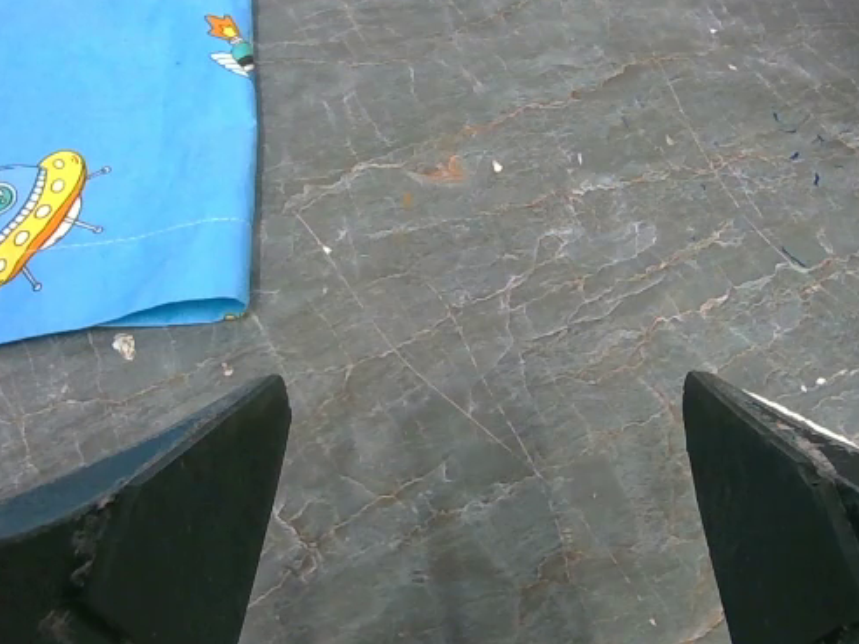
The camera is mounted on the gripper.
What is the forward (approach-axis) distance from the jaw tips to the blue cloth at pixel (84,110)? 5.3 inches.
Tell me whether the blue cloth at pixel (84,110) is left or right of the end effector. Left.
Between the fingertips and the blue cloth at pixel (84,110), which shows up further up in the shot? The blue cloth at pixel (84,110).
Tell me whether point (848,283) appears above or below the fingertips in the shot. Above.
